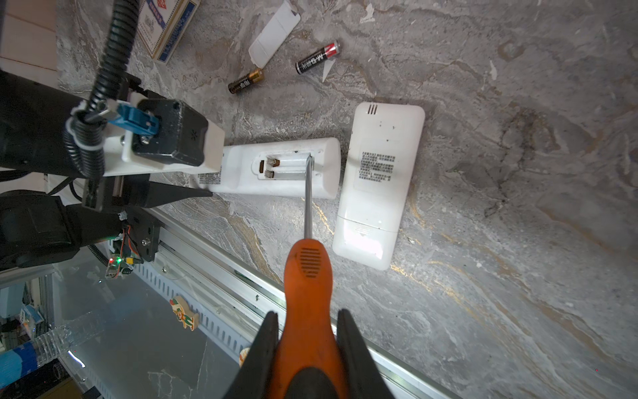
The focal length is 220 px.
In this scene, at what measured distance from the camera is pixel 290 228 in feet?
0.802

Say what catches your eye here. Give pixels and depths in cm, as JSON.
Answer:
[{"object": "remote control", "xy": [282, 188], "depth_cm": 21.0}, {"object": "screwdriver", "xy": [307, 273], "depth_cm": 9.4}, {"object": "cover", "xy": [274, 32], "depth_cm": 22.1}, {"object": "table", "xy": [517, 276], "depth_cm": 16.5}]

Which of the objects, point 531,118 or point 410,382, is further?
point 410,382

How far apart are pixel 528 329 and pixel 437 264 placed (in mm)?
71

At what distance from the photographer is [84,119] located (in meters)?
0.111

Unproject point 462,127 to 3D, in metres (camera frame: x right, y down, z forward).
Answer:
(0.119, -0.048, 0.168)

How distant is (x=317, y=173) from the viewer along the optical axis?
0.193m

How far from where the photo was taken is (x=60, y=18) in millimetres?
399

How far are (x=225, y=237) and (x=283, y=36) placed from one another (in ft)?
0.737

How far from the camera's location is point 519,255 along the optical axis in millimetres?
163

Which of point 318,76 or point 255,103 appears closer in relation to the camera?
point 318,76

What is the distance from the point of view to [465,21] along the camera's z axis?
0.159 metres

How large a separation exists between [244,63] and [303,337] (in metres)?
0.256

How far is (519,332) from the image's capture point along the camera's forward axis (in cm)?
16.9

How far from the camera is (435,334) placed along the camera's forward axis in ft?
0.639

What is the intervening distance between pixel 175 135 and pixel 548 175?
0.242m

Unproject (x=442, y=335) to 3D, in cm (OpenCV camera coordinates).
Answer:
(11.9, 11.3, 19.3)

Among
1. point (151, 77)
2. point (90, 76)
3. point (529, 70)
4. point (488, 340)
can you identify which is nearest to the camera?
point (529, 70)
